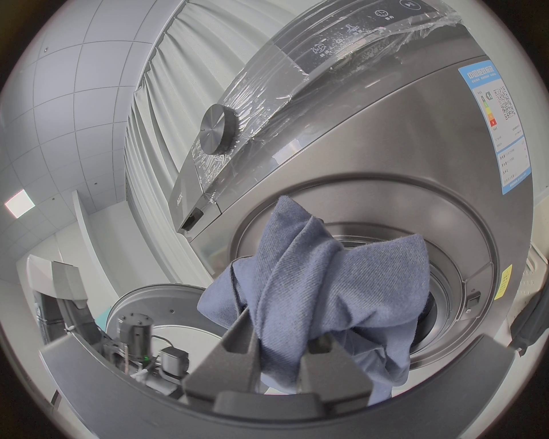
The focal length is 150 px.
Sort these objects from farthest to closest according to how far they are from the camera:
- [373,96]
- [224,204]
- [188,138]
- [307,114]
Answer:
[188,138] > [224,204] > [307,114] > [373,96]

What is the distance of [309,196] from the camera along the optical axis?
0.144m

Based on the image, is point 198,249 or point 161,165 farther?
point 161,165

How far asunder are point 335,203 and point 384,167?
0.054 m

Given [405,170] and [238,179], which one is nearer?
[405,170]

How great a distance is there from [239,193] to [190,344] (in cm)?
32.8

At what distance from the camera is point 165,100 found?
2.825 ft

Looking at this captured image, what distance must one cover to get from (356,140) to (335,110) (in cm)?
2.8

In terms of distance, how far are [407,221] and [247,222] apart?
182 millimetres

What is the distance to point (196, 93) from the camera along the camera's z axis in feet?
2.356

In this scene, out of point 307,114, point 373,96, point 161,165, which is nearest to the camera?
point 373,96

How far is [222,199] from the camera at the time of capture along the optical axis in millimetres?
198

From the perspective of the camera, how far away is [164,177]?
1.110 m

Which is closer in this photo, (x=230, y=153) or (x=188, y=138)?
(x=230, y=153)

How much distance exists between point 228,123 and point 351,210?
0.148 meters

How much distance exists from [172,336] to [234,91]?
1.414ft

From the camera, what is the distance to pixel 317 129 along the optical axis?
10.7 cm

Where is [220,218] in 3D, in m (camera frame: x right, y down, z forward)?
(-0.083, 0.000, 0.220)

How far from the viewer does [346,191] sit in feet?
0.405

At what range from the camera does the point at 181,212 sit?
0.278m

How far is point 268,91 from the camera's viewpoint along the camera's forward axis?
0.353 feet

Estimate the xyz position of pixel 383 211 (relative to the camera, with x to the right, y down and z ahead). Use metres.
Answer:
(0.096, -0.007, 0.115)

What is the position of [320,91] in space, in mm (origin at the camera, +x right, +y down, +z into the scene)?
(36, -98, 90)
